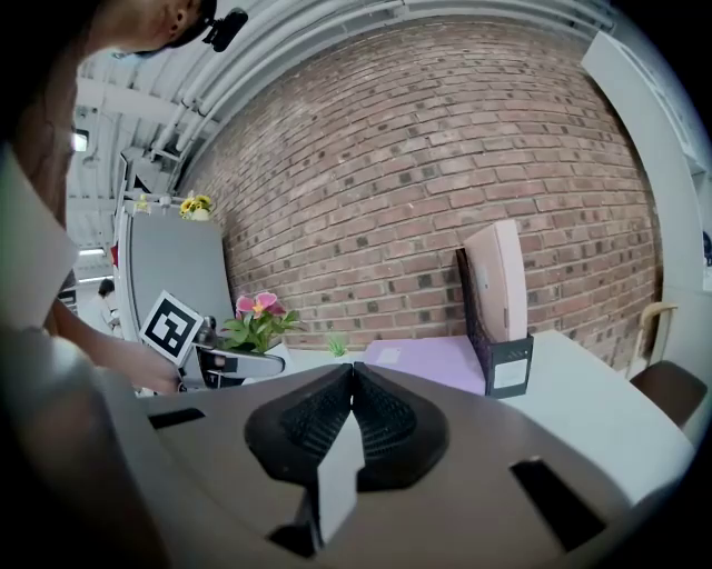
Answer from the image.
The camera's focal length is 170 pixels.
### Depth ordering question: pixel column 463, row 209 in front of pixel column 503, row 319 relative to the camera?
no

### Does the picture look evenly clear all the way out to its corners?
No, the corners fade to black and the edges are blurry and warped by the wide lens.

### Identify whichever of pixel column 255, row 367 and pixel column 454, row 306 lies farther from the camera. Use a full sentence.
Ranking pixel column 255, row 367 and pixel column 454, row 306 by depth, the farther comes out as pixel column 454, row 306.

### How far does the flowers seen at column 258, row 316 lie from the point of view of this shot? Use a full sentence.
The photo places the flowers seen at column 258, row 316 at a depth of 0.217 m.

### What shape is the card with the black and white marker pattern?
Square

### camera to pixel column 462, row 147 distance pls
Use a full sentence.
The estimated depth of pixel column 462, row 147 from the camera is 0.417 m.

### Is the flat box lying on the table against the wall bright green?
No, the flat box lying on the table is light purple.

